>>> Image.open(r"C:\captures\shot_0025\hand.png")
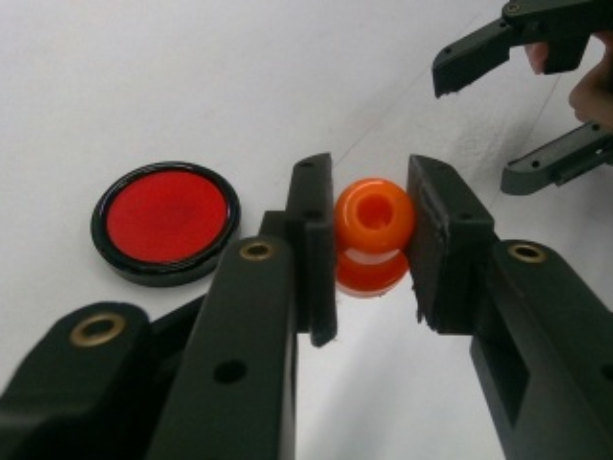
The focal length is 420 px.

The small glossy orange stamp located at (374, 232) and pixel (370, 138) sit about 180 millimetres from each other.
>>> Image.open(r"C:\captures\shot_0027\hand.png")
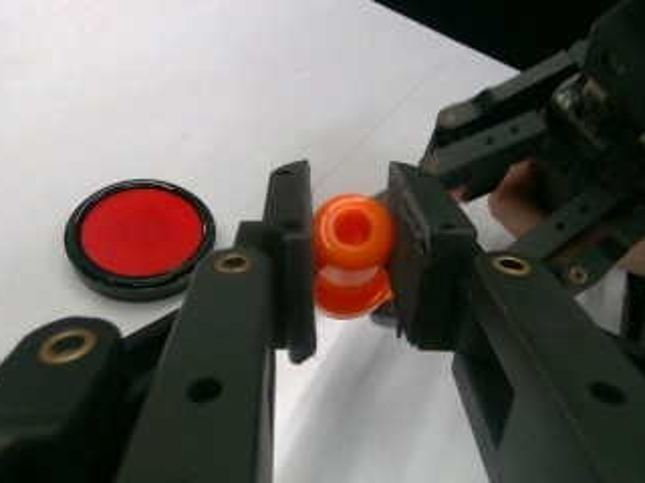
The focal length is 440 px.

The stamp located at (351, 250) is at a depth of 100 millimetres.
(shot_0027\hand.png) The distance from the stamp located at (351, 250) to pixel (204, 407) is 57 millimetres.
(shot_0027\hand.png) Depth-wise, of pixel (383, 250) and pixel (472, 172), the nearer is pixel (383, 250).
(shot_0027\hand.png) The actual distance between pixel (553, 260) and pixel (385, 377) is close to 94 millimetres.
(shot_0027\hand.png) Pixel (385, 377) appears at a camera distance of 206 millimetres.
